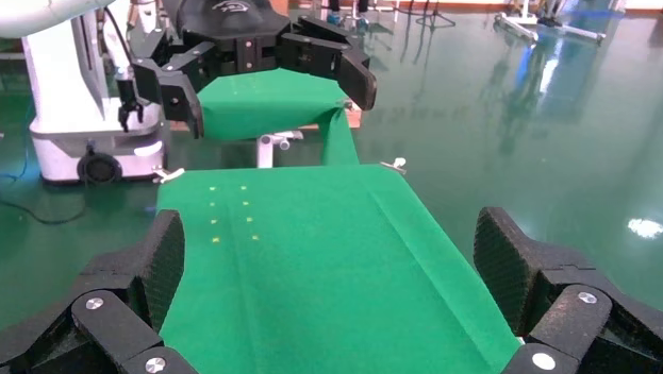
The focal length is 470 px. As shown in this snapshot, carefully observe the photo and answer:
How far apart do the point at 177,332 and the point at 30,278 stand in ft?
3.600

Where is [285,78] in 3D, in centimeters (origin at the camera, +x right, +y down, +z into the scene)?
(-16.9, -39.5, 168.6)

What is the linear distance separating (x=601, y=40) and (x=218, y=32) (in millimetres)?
5144

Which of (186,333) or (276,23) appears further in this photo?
(186,333)

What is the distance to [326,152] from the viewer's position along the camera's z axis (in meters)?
1.579

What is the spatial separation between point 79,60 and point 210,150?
73.6 centimetres

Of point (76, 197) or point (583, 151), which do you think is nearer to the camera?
point (76, 197)

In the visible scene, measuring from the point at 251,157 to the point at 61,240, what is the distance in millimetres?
924

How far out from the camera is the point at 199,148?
2.334 m

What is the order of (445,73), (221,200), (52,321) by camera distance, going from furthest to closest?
(445,73) → (221,200) → (52,321)

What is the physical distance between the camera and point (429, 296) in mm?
785

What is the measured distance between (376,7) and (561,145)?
3.139m

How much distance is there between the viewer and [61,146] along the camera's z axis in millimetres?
1889

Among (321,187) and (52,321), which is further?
(321,187)

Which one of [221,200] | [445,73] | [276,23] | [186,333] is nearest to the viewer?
[276,23]

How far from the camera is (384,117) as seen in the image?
2967 mm

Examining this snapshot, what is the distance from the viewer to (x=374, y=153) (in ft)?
8.438

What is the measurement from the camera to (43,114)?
1834 mm

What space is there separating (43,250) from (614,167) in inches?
106.72

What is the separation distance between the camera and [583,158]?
259.2 centimetres

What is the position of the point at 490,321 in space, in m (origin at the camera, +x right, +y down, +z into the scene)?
(0.249, 0.214, 0.747)

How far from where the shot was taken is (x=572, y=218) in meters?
2.120

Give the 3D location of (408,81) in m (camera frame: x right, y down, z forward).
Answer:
(0.566, -0.793, 3.541)
